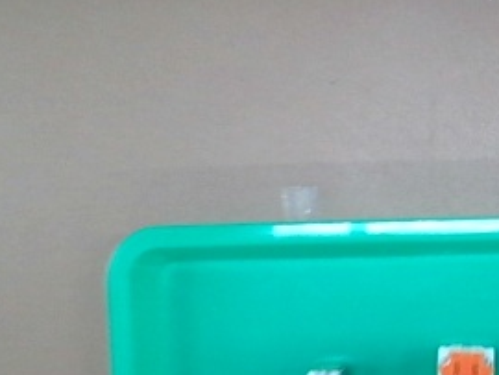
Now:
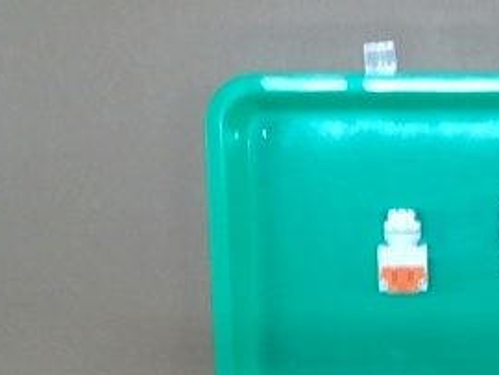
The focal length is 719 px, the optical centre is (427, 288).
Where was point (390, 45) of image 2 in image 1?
[310, 189]
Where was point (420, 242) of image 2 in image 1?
out of view
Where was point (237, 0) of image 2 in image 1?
[145, 145]
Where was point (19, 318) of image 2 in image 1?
out of view
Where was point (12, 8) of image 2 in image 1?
out of view
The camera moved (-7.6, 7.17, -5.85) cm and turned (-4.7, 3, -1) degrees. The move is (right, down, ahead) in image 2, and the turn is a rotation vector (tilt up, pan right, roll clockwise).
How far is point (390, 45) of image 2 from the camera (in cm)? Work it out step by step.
Match in image 1: (310, 189)
Lens distortion: small
Without the rotation = (310, 189) rotated by (4.7, -3, 1) degrees = (271, 124)
Parallax in x = 271 − 390 = -119 px
Pixels from centre = 271 − 427 = -156 px
Depth = (focal length × move right − pixels from centre × move ahead) / parallax = (719 × (-7.6) − (-156) × (-5.85)) / (-119) = (-5464.4 − 912.6) / (-119) = -6377 / (-119) = 53.6 cm
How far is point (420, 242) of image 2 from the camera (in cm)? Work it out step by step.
Match in image 1: out of view, so can't triangulate
Estimated depth ≈ 55.6 cm
